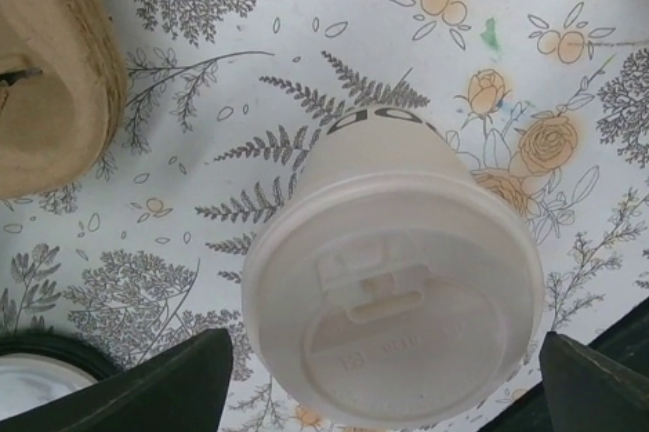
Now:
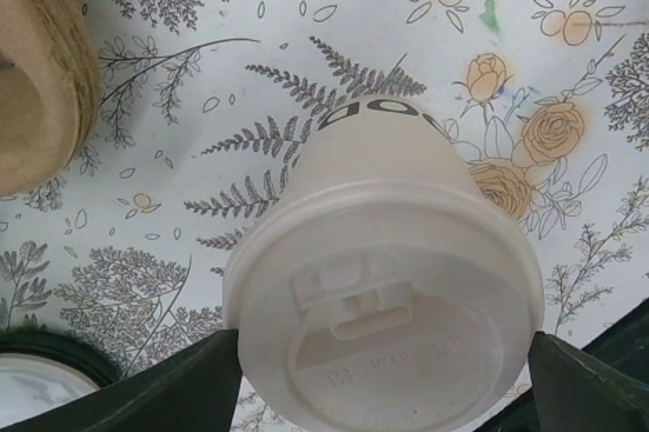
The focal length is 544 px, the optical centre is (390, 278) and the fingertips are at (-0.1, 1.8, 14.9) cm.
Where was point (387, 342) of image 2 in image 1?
[399, 329]
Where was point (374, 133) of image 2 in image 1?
[385, 134]
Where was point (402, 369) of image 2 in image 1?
[411, 353]
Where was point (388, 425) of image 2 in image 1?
[395, 410]
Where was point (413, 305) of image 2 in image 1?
[425, 290]
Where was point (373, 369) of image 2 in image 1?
[384, 353]
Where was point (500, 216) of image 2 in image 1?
[508, 209]
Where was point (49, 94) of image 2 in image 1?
[82, 97]
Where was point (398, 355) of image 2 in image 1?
[408, 339]
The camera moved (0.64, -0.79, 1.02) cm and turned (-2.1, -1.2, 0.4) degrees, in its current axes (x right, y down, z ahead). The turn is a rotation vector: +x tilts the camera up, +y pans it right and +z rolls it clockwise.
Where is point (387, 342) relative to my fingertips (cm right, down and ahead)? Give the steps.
In image 1: (399, 329)
Lens distortion: small
Corrected for the turn = (399, 329) rotated by (2.1, 1.2, -0.4) degrees = (411, 309)
Shift in y = 309 - 342 = -33 px
Pixels from centre = 309 - 278 = 31 px
Depth = (focal length × move down - pixels from centre × move ahead) / shift = (544 × (-0.79) - 31 × 1.02) / (-33) = (-429.76 - 31.62) / (-33) = -461.38 / (-33) = 14.0 cm
Right of the camera = (x - centre x) × depth / focal length = (387 - 390) × 14.0 / 544 = -0.1 cm
Down from the camera = (y - centre y) × depth / focal length = (342 - 278) × 14.0 / 544 = 1.6 cm
Offset = (right, down, depth) - fingertips = (-0.1, 1.6, 14.0) - (-0.1, 1.8, 14.9) = (0.0, -0.2, -0.9) cm
Between the fingers? yes
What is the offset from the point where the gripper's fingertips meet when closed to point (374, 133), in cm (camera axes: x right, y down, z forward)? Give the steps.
In image 1: (385, 134)
Lens distortion: small
Corrected for the turn = (385, 134) rotated by (2.1, 1.2, -0.4) degrees = (395, 112)
Shift in x = 395 - 374 = 21 px
Pixels from centre = 395 - 390 = 5 px
Depth = (focal length × move right - pixels from centre × move ahead) / shift = (544 × 0.64 - 5 × 1.02) / 21 = (348.16 - 5.1) / 21 = 343.06 / 21 = 16.3 cm
Right of the camera = (x - centre x) × depth / focal length = (374 - 390) × 16.3 / 544 = -0.5 cm
Down from the camera = (y - centre y) × depth / focal length = (133 - 278) × 16.3 / 544 = -4.3 cm
Offset = (right, down, depth) - fingertips = (-0.5, -4.3, 16.3) - (-0.1, 1.8, 14.9) = (-0.4, -6.1, 1.4) cm
Between the fingers? no
